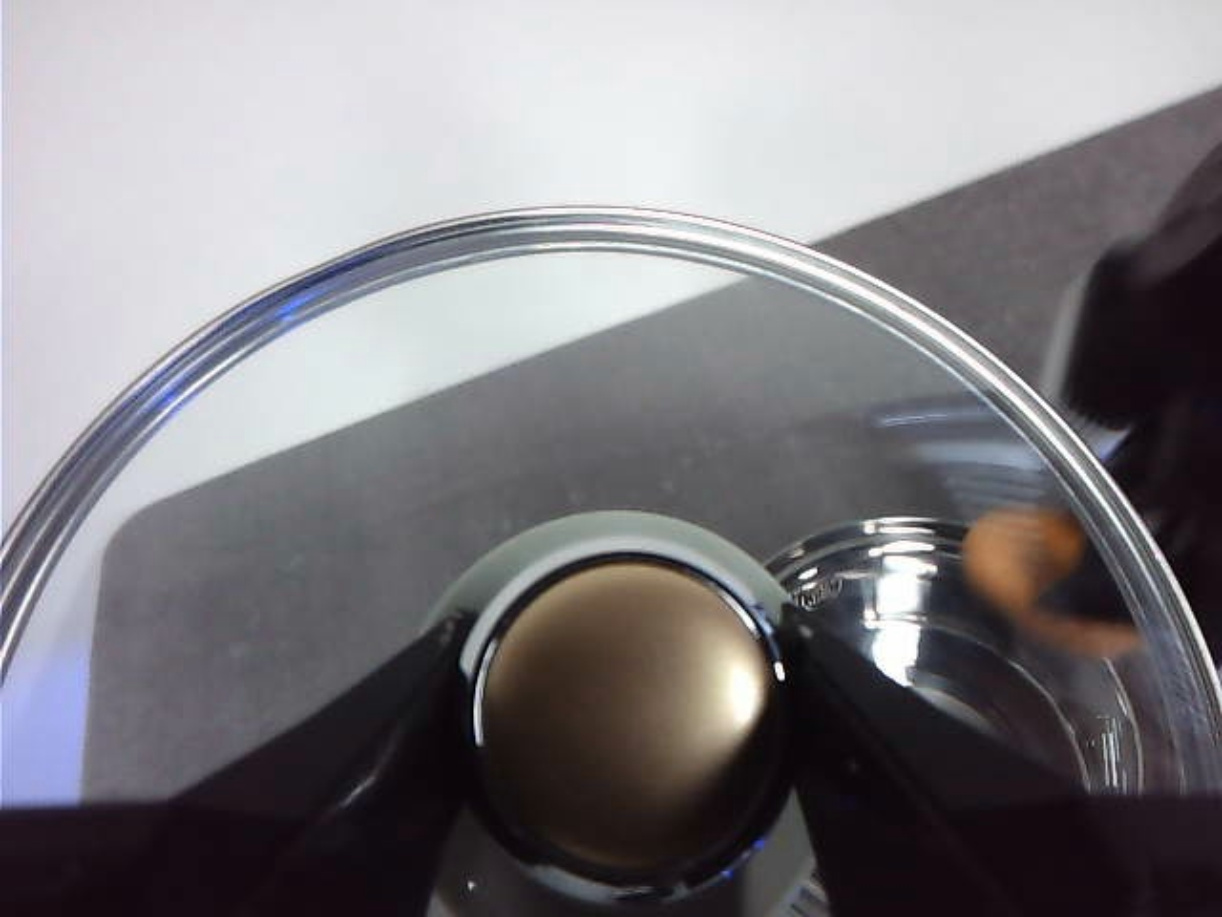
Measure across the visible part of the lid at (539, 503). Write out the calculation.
Actual size ≈ 21.0 cm
Opposite edges: (24, 510), (1122, 497)
Apparent size = √((1122 − 24)² + (510 − 497)²) = 1098 px
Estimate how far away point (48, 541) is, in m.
0.15
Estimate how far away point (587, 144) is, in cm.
74.6
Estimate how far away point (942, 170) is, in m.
0.89
